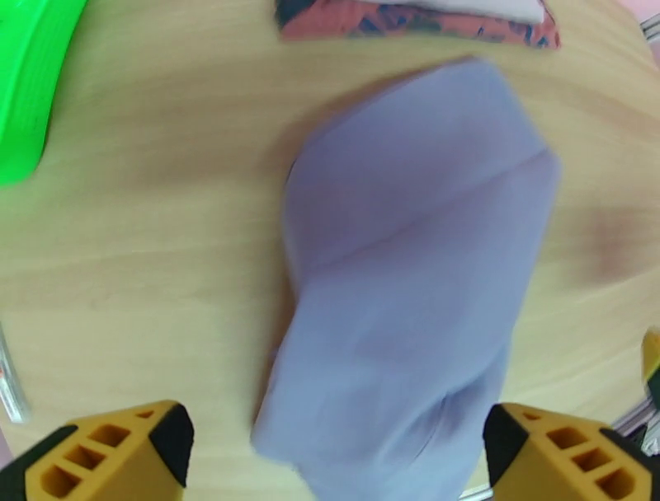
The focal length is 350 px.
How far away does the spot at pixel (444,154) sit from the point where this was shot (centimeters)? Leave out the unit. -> 25.0
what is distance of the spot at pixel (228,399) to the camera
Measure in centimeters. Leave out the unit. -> 24.9
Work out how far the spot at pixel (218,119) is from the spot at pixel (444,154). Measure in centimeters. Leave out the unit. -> 17.7
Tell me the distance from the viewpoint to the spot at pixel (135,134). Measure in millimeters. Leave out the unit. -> 235
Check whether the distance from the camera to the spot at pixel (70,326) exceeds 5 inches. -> yep
